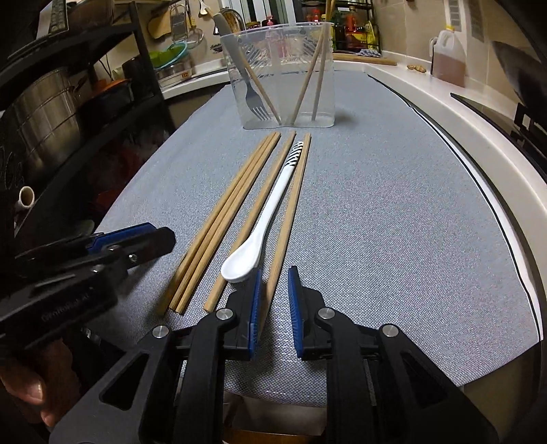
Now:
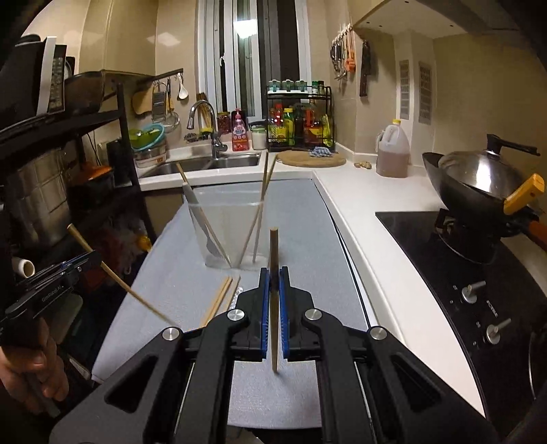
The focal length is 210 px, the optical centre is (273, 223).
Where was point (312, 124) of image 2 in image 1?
[355, 30]
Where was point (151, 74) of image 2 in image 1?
[167, 1]
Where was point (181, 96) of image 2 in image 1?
[203, 11]
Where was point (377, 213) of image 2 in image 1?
[454, 96]
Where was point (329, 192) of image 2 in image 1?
[391, 74]
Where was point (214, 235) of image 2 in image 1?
[256, 79]
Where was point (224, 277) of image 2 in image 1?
[274, 137]
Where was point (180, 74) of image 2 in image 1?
out of view
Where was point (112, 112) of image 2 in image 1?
[125, 25]
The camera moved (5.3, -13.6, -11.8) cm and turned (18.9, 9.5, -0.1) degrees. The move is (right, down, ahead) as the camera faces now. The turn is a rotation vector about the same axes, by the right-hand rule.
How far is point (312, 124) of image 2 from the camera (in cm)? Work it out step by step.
Same point in image 1: (355, 30)
Lens distortion: too large to triangulate
Depth by eye ≈ 113.2 cm
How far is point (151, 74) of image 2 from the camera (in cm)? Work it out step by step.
Same point in image 1: (167, 1)
Lens distortion: too large to triangulate
Depth by eye ≈ 99.9 cm
